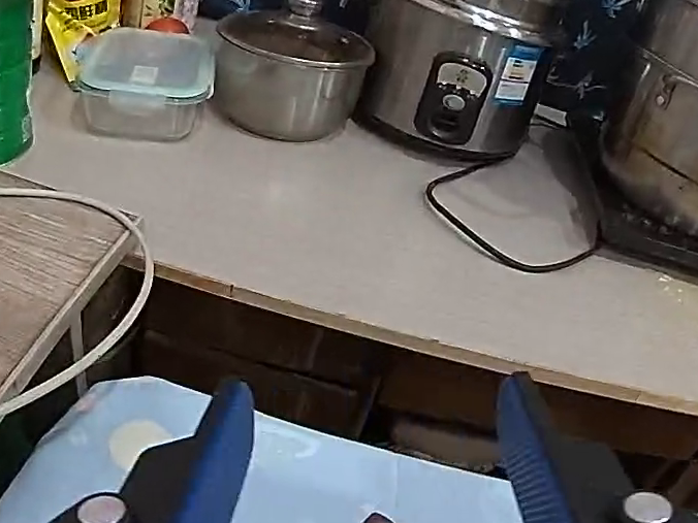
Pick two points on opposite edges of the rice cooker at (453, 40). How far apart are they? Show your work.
True size ≈ 22.5 cm
Edge pixels: (372, 10), (546, 75)
Apparent size = √((546 - 372)² + (75 - 10)²) = 186 px
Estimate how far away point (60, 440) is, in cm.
37.1
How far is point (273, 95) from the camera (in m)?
0.692
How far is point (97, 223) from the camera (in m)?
0.474
